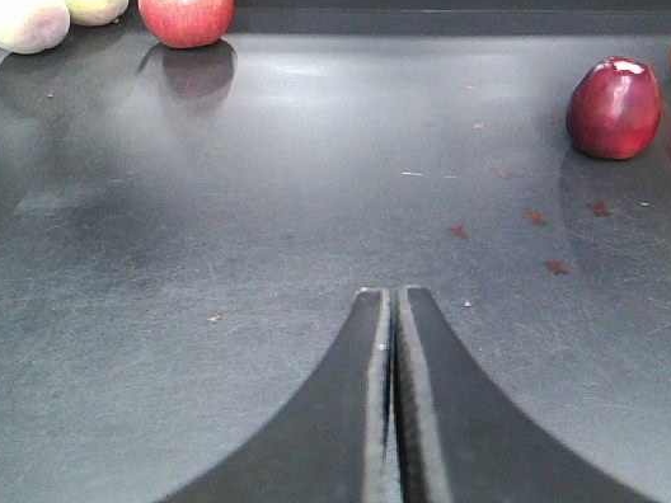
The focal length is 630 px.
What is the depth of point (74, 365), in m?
0.371
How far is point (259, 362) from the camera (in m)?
0.377
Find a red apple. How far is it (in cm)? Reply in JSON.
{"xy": [184, 3], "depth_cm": 67.1}
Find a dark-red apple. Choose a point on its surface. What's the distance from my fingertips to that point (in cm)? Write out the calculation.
Where the fingertips would meet: pixel (389, 334), depth ≈ 12.0 cm
Dark-red apple: pixel (614, 106), depth ≈ 52.2 cm
Ahead = object depth - fingertip depth = 52.2 - 12.0 = 40.2 cm
Right of the fingertips ≈ 18.7 cm
Down from the fingertips ≈ -9.0 cm
Total distance = √(ahead² + right² + down²) = √(40.2² + 18.7² + (-9.0)²) = 45.2 cm
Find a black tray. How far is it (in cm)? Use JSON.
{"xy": [301, 212], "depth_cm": 49.2}
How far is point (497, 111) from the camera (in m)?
0.630
